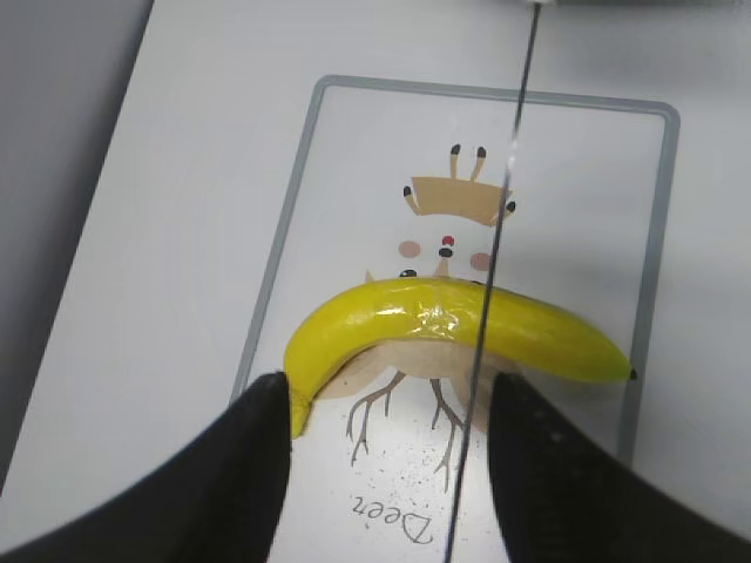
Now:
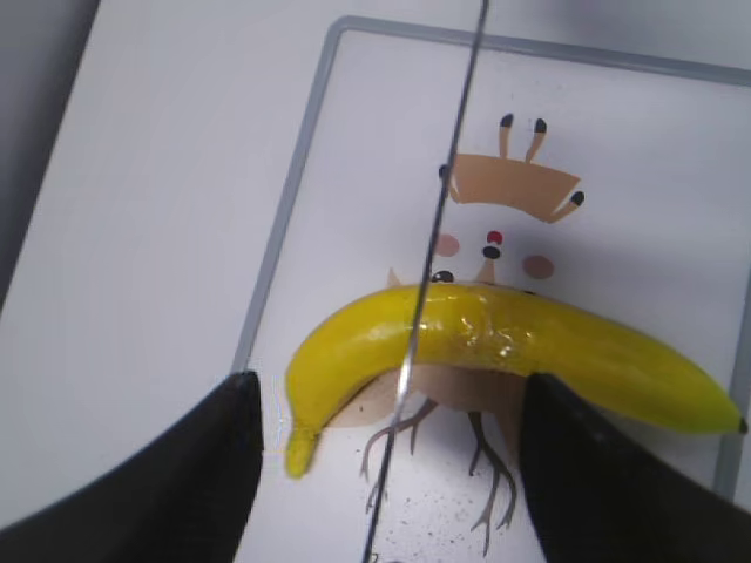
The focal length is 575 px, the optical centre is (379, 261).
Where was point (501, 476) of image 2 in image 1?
[457, 428]
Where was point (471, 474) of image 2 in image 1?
[433, 428]
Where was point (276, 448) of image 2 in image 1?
hidden
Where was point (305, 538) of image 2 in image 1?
[303, 488]
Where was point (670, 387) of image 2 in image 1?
[577, 347]
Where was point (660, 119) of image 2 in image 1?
[573, 143]
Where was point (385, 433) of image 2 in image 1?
[365, 401]
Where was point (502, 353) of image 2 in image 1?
[450, 329]
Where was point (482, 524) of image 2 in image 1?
[443, 467]
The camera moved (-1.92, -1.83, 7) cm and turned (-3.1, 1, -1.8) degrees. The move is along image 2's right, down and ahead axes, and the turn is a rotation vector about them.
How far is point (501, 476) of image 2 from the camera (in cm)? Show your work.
In image 1: (457, 428)
Lens distortion: small
Corrected for the turn = (457, 428) rotated by (3.1, -1, 1.8) degrees = (441, 397)
Shift in y = 397 - 476 = -79 px
Pixels from centre = 397 - 261 = 136 px
Depth = (focal length * move down - pixels from centre * move ahead) / shift = (575 * (-1.83) - 136 * 7) / (-79) = (-1052.25 - 952) / (-79) = -2004.25 / (-79) = 25.4 cm
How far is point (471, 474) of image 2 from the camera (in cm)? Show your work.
In image 1: (433, 428)
Lens distortion: small
Corrected for the turn = (433, 428) rotated by (3.1, -1, 1.8) degrees = (417, 396)
Shift in y = 396 - 474 = -78 px
Pixels from centre = 396 - 261 = 135 px
Depth = (focal length * move down - pixels from centre * move ahead) / shift = (575 * (-1.83) - 135 * 7) / (-78) = (-1052.25 - 945) / (-78) = -1997.25 / (-78) = 25.6 cm
